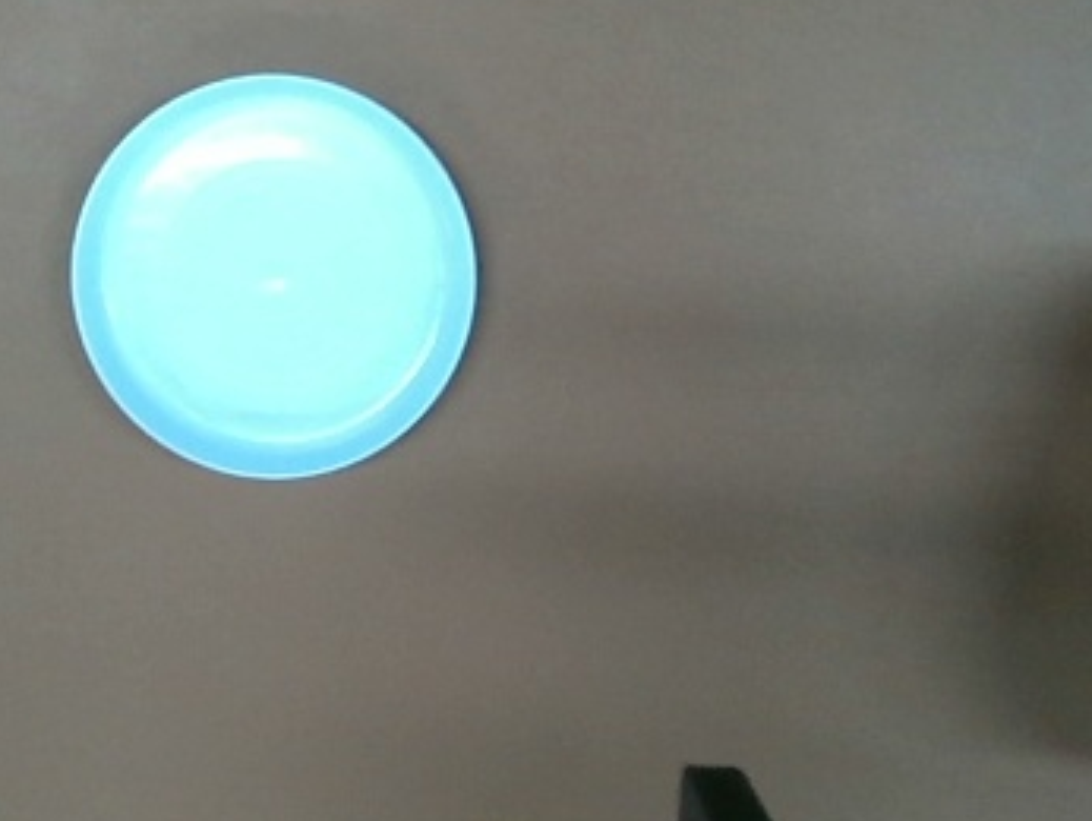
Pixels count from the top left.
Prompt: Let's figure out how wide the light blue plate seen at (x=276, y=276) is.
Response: ~18.7 cm

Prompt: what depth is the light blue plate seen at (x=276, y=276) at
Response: ~57.3 cm

